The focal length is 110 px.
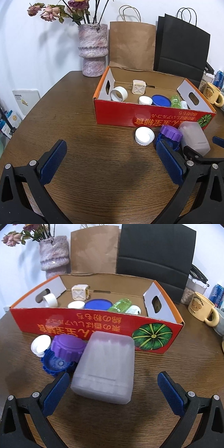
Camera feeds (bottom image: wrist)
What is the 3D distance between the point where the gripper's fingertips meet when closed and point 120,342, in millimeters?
35

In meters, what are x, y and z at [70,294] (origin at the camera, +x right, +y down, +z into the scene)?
(-0.139, -0.141, 0.316)

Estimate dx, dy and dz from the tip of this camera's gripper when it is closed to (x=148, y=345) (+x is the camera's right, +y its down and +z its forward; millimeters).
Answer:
(52, -27, 30)

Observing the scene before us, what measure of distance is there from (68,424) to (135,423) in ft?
0.266

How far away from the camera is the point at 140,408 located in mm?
107

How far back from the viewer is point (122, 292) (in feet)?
1.053

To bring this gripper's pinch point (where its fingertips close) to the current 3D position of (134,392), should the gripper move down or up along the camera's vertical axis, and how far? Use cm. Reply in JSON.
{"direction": "down", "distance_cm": 3.3}

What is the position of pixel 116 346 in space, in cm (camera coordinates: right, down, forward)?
(0.6, 1.3, 12.5)

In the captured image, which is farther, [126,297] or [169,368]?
[126,297]

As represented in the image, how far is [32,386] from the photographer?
4.39 inches

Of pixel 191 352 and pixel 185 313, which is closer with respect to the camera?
pixel 191 352

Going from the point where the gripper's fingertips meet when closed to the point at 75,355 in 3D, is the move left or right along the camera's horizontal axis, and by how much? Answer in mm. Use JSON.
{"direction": "left", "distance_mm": 50}

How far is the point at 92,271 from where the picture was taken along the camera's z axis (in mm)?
350

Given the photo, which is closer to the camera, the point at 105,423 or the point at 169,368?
the point at 105,423

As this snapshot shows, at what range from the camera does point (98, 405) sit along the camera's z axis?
4.30 inches

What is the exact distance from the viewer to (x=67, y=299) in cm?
28.8

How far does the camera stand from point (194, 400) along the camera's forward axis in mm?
49

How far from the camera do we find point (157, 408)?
0.347 ft

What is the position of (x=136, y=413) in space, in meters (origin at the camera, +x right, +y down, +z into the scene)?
(0.031, 0.095, 0.103)

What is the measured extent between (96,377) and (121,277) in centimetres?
29.2

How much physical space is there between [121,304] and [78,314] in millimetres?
109

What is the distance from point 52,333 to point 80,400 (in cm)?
12.6

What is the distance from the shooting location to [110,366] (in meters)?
0.106

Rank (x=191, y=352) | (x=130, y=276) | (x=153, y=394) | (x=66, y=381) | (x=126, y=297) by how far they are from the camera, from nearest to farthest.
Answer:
(x=66, y=381), (x=153, y=394), (x=191, y=352), (x=130, y=276), (x=126, y=297)

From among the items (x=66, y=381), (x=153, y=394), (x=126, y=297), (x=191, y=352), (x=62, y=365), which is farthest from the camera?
(x=126, y=297)

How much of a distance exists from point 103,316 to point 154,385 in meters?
0.118

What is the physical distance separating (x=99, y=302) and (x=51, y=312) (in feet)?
0.426
